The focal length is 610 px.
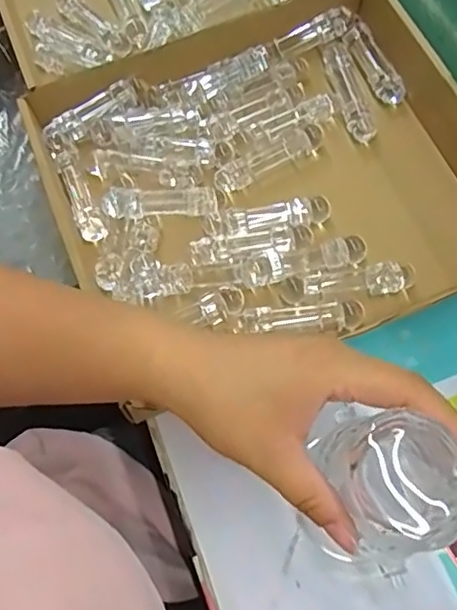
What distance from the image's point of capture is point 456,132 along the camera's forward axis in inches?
19.45

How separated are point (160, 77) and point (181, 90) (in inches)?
0.80

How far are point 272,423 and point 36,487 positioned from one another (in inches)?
4.24

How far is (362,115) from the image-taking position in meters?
0.500

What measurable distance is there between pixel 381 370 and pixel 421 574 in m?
0.196

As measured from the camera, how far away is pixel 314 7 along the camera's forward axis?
51.1cm

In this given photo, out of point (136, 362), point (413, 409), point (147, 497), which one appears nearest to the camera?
point (413, 409)

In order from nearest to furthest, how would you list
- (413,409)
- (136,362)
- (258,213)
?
(413,409), (136,362), (258,213)

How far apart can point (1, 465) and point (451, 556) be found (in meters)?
0.291

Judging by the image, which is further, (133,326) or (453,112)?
(453,112)

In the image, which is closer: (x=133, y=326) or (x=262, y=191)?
(x=133, y=326)

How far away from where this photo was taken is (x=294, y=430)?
0.281 m

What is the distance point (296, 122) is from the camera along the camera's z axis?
502 millimetres

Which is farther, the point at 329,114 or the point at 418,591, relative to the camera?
the point at 329,114

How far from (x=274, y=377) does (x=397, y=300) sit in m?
0.211

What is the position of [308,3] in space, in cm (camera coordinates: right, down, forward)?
(6.7, -25.4, 50.7)

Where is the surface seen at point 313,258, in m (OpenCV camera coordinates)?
(0.063, -0.036, 0.459)

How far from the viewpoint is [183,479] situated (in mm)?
427

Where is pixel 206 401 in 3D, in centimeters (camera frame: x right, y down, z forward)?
(-1.1, 4.4, 28.6)

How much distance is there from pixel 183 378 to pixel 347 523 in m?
0.097

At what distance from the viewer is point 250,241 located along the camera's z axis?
0.467 meters

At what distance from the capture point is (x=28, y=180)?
0.651 meters

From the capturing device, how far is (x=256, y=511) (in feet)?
1.365
